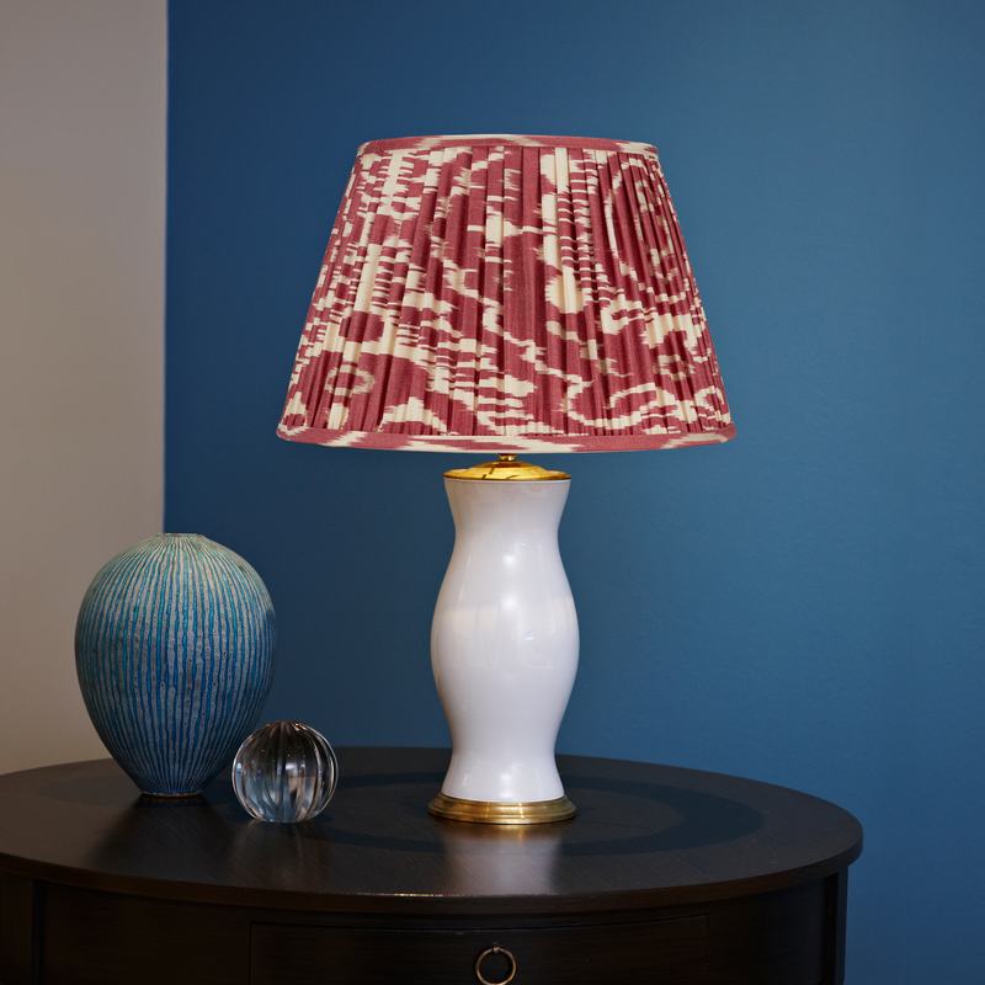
[request] Determine the length of the table lamp at pixel [505, 376].
Options: 0.57m | 0.85m
[reply] 0.57m
[request] How wide should I open the fingers to get around the clear glass sphere at pixel [285, 772]?
Options: 0.16m | 0.03m | 0.09m | 0.05m
[reply] 0.09m
[request] What's the real length of the brass base ring of lamp at pixel [501, 810], longest dimension?
Options: 0.53m | 0.33m | 0.13m | 0.21m
[reply] 0.13m
[request] Guess the length of the brass lamp cap at pixel [506, 470].
Options: 0.11m | 0.05m | 0.24m
[reply] 0.11m
[request] Width of the table lamp at pixel [505, 376] please.
Options: 0.17m | 0.37m | 0.08m
[reply] 0.37m
